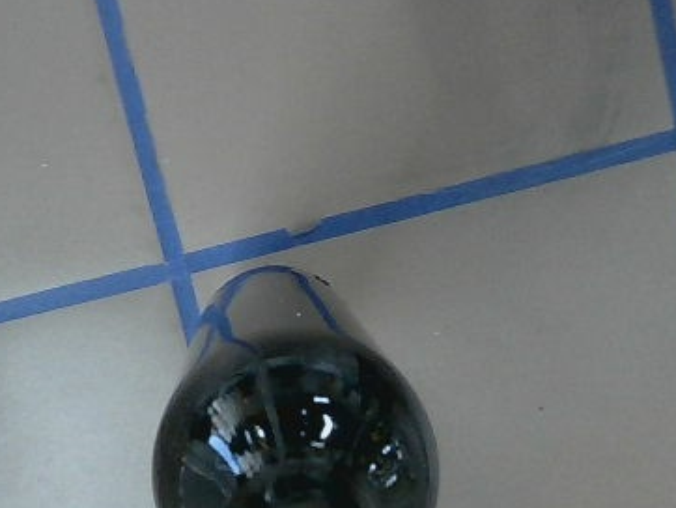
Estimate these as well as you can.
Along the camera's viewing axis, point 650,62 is 415 millimetres out.
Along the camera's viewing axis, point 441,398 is 418 millimetres out.
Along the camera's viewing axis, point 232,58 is 396 millimetres out.
